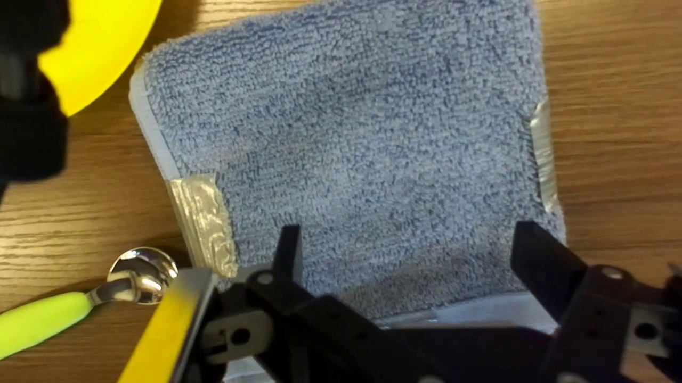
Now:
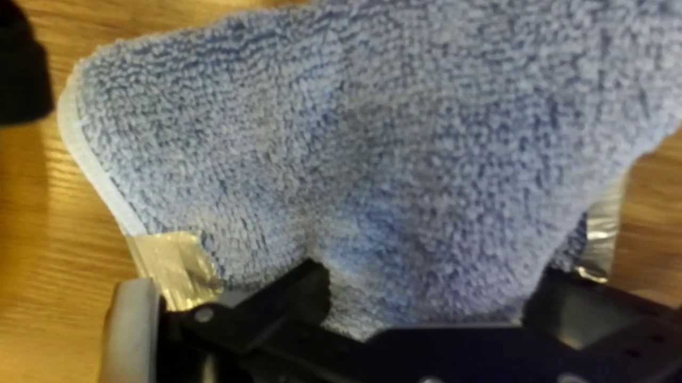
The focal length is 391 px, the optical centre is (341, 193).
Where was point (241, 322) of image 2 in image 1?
on the gripper
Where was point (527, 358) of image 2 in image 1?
on the gripper
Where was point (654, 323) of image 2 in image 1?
on the gripper
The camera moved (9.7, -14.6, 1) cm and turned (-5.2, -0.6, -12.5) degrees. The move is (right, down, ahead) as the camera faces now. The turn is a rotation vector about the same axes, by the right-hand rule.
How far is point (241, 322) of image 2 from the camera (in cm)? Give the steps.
In image 1: it moves with the camera, so can't triangulate
Depth: about 9.5 cm
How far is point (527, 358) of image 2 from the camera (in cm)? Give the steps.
In image 1: it moves with the camera, so can't triangulate
Depth: about 8.3 cm
